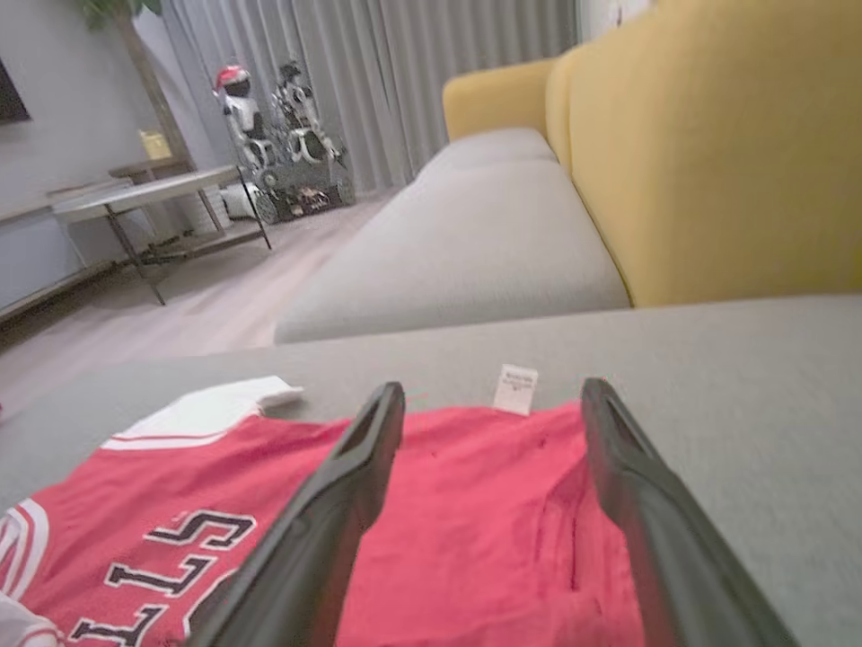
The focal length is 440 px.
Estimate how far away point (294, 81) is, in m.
3.040
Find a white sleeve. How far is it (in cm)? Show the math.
Position in the image: (204, 414)
Edge pixels: (102, 446), (302, 389)
Size in the image = √((302 - 102)² + (446 - 389)²) = 208 px
Actual size ≈ 17.3 cm
Depth = focal length × actual size / size in the image = 440 × 17.3 / 208 = 36.6 cm
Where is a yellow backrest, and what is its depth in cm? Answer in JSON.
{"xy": [755, 115], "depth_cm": 44.1}
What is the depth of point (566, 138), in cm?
151.4
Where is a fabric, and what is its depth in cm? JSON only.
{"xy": [491, 232], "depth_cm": 78.9}
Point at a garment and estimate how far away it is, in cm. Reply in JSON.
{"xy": [491, 564], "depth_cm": 22.5}
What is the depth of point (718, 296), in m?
0.547
